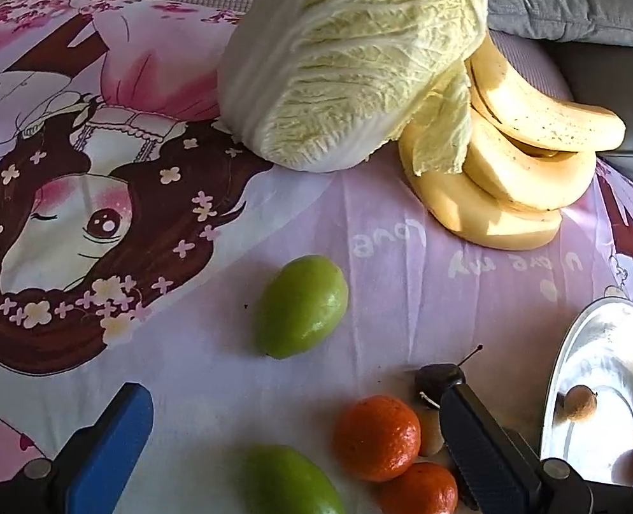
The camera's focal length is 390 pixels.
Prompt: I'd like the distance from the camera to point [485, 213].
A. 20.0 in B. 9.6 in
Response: B

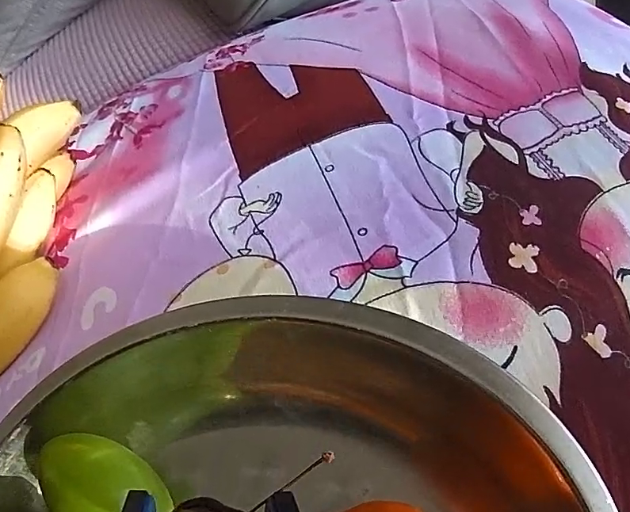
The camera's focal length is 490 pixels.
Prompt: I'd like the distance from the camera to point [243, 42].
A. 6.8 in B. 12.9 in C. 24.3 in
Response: B

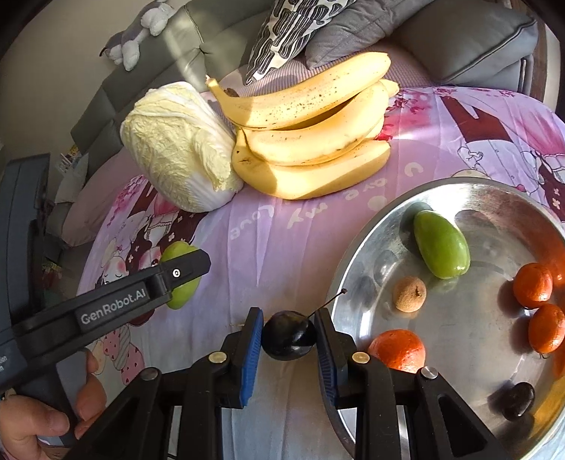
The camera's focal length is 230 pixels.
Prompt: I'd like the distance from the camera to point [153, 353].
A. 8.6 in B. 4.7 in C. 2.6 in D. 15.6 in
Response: A

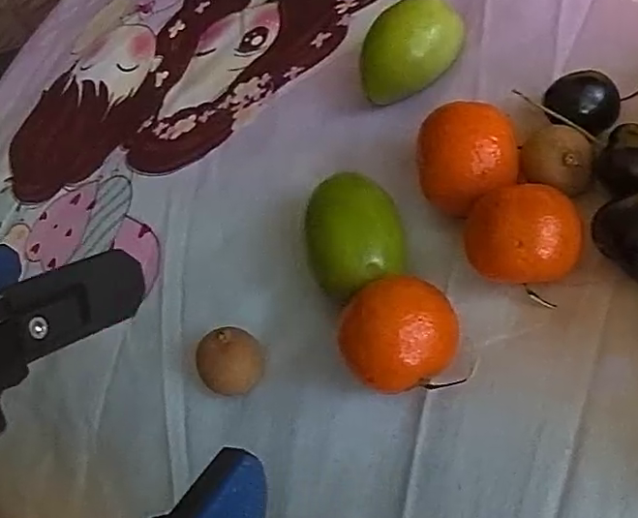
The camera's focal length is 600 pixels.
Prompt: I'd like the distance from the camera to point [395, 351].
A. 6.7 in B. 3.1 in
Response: A

